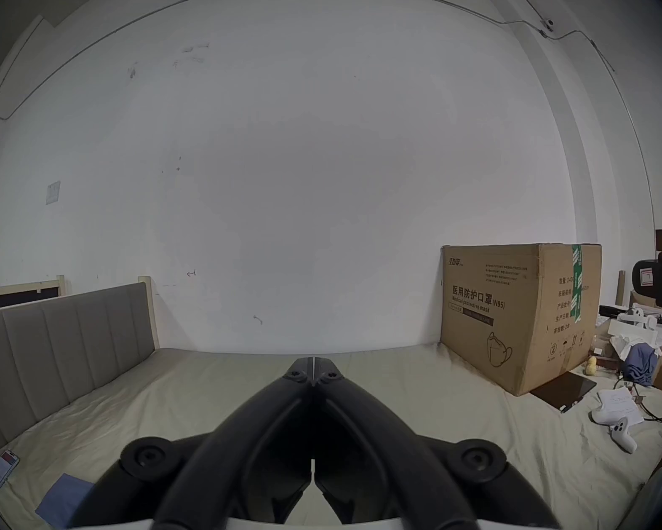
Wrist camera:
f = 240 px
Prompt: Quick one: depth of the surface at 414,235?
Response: 113cm

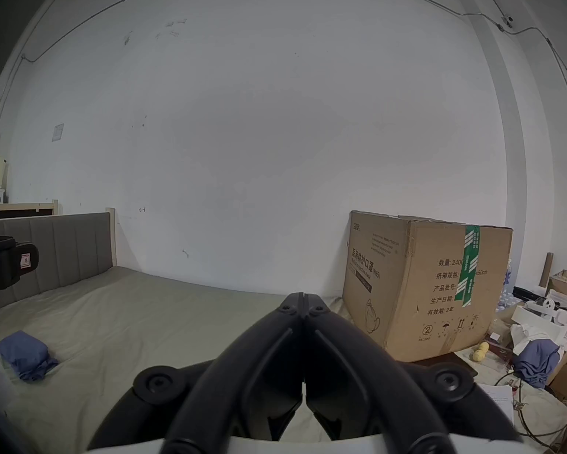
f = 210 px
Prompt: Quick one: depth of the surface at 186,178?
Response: 111cm

